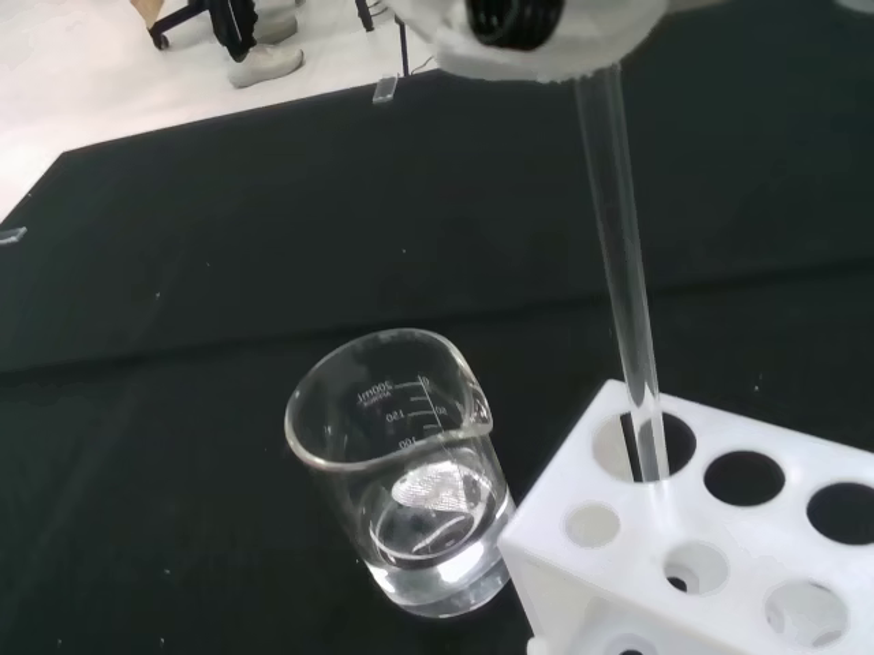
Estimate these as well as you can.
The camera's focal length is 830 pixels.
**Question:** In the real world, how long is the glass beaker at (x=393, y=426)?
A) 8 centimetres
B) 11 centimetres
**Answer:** B)

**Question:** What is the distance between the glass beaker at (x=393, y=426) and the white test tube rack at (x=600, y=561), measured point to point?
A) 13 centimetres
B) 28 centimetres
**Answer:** A)

